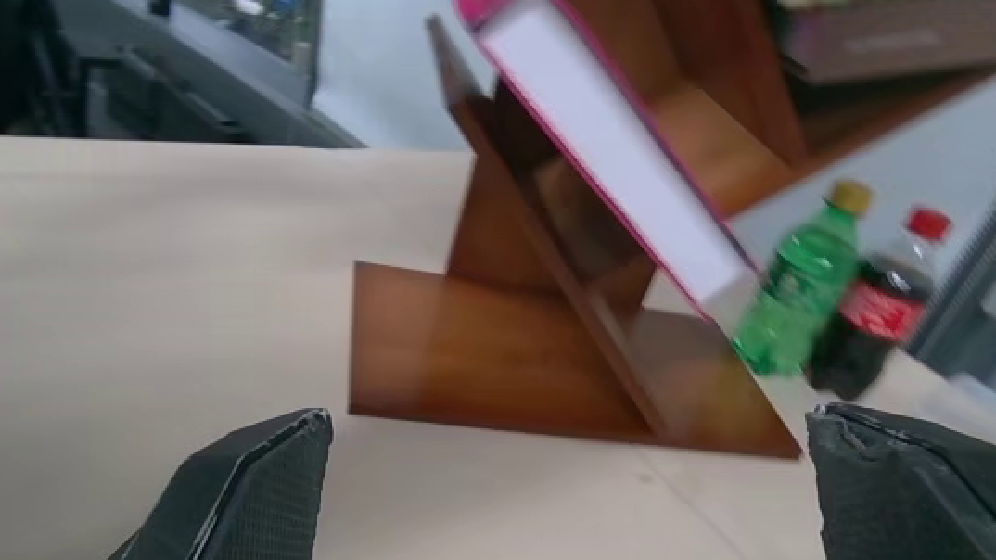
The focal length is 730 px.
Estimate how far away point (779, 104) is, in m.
0.357
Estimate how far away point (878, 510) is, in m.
0.082
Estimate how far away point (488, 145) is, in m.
0.383
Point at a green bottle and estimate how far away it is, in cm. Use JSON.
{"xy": [798, 292], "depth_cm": 52.8}
